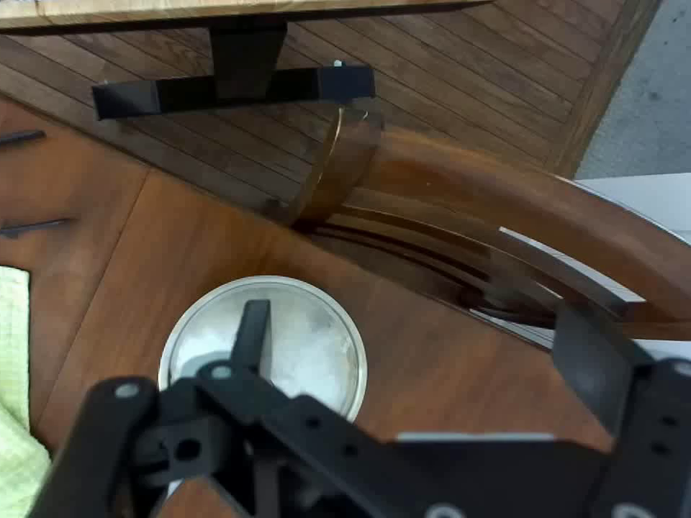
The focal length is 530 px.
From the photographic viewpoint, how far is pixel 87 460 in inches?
3.39

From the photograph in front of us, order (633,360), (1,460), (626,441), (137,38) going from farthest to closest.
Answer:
(137,38)
(1,460)
(633,360)
(626,441)

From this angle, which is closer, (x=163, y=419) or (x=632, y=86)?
(x=163, y=419)

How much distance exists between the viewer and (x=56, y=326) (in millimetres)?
531

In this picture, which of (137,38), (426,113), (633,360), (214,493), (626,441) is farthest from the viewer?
(426,113)

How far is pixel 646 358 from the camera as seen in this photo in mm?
131

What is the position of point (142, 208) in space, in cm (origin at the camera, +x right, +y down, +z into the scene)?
(-21.2, -5.2, 53.7)

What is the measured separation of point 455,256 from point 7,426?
0.516m

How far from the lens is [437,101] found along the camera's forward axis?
1.431 meters

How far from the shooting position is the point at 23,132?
19.85 inches

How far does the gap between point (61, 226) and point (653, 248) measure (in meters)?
0.568

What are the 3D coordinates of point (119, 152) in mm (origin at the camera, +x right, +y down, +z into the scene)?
(-233, -110, 532)

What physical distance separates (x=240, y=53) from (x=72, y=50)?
0.635m

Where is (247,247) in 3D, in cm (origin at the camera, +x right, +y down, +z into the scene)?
(-10.5, -1.3, 55.9)

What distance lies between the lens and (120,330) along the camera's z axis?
0.545m

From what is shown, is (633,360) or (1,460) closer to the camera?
(633,360)

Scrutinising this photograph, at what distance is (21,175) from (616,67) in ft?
5.116

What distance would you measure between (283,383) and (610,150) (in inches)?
55.88

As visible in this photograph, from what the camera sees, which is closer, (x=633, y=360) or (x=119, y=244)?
(x=633, y=360)

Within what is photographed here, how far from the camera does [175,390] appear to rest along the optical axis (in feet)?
0.379

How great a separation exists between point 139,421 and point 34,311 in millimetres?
513

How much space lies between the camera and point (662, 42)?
155.7cm

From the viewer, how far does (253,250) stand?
0.561 meters
